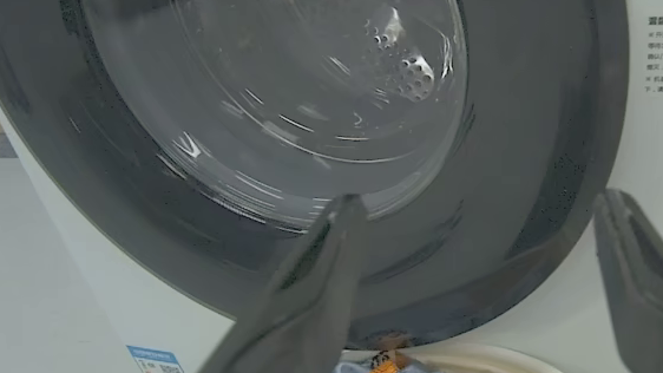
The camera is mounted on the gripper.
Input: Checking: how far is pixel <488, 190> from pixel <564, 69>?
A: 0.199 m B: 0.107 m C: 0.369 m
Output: B
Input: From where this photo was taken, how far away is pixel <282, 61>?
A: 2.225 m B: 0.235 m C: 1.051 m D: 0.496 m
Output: D
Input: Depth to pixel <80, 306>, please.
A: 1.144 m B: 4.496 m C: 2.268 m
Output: A
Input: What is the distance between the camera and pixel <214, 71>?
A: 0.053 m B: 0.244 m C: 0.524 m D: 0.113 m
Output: C
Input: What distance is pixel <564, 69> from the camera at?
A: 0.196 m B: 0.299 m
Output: B
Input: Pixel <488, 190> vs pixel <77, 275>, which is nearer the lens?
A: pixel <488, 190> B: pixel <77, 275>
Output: A
